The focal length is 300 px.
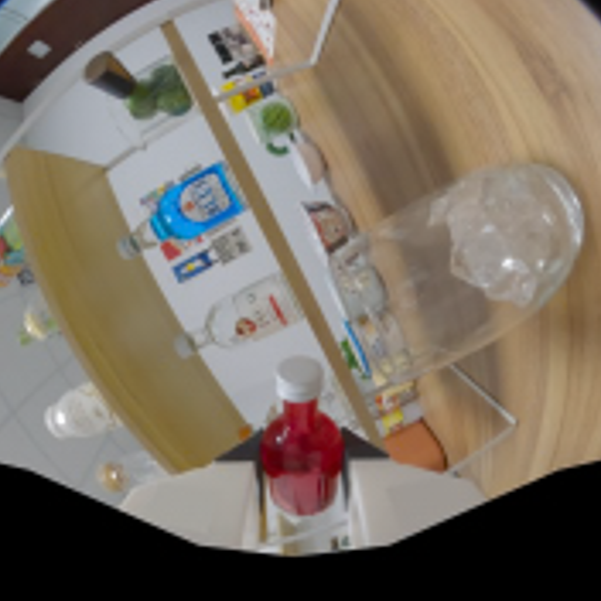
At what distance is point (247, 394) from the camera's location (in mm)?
2162

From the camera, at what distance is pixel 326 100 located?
1.168ft

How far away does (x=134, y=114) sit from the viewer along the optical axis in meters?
0.144

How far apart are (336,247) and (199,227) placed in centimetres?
40.8

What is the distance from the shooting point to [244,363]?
2.185m

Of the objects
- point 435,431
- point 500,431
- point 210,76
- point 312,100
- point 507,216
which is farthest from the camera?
point 210,76

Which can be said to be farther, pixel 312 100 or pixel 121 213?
pixel 312 100

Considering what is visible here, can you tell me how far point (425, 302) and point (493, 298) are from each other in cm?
3.1

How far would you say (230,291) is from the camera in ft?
6.665

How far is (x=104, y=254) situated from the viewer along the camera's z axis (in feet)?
0.836

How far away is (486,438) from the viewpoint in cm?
35.1

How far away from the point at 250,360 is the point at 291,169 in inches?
55.07

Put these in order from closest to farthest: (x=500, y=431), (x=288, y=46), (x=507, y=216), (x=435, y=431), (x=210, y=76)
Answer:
1. (x=507, y=216)
2. (x=500, y=431)
3. (x=288, y=46)
4. (x=435, y=431)
5. (x=210, y=76)

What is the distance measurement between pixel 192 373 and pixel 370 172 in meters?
0.345

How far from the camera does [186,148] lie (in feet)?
5.689

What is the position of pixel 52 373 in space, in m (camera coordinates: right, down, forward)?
(-1.609, 0.504, 1.390)

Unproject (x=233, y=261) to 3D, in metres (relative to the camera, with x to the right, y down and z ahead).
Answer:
(-0.451, -0.264, 1.976)

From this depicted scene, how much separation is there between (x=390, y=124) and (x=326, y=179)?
1.221 ft

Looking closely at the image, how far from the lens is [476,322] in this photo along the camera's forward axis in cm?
9.7

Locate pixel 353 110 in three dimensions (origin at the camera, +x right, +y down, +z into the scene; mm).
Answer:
(65, -227, 303)

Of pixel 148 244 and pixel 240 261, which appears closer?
pixel 148 244

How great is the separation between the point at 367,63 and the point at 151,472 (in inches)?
17.78

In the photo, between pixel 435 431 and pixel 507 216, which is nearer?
pixel 507 216
